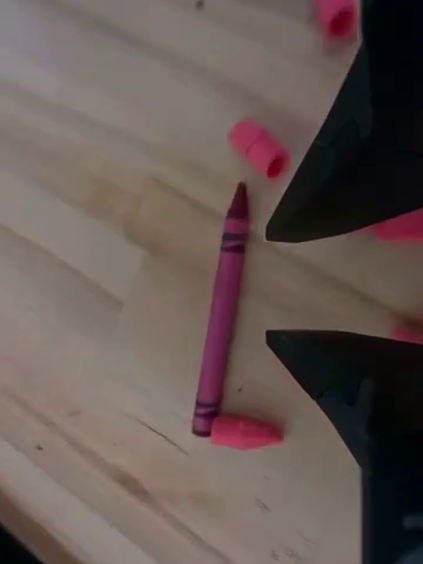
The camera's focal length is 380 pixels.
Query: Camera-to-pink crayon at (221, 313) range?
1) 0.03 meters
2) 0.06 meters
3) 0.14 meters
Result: 3)
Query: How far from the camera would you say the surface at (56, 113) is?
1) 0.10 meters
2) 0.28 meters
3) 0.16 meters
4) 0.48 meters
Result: 3)
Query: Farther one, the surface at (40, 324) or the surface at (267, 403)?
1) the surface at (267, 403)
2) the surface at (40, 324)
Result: 2)
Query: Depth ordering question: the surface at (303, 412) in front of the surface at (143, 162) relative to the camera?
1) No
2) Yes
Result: 2)
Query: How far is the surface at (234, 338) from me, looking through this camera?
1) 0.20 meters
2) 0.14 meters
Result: 2)
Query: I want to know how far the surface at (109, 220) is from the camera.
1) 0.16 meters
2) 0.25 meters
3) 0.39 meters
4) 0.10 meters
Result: 1)
